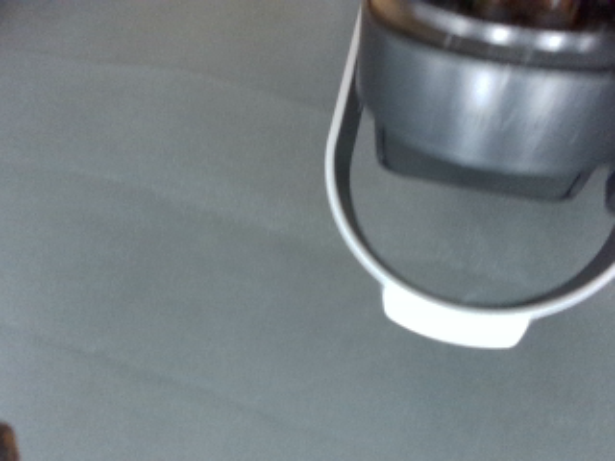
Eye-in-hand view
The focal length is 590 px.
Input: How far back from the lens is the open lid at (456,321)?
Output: ~219 millimeters.
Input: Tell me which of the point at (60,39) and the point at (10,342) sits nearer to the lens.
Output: The point at (10,342).
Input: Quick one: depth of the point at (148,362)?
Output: ~442 millimeters.
